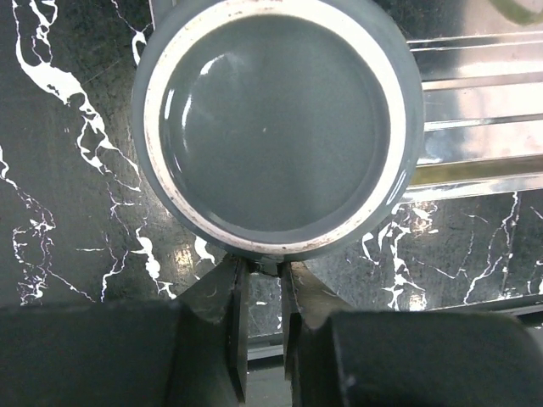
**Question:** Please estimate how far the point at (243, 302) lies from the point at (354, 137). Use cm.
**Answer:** Just about 5.7 cm.

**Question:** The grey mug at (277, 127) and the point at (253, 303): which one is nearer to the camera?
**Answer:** The grey mug at (277, 127) is the nearer one.

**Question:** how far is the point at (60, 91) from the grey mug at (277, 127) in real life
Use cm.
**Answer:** I'd say 14.0 cm.

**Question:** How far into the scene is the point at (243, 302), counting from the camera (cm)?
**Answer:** The depth is 10.0 cm.

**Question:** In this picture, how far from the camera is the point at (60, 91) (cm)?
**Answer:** Approximately 16.6 cm.

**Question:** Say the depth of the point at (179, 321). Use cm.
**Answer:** Estimated at 4.0 cm.

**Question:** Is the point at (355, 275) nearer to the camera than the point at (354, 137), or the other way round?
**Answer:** Closer: the point at (354, 137)

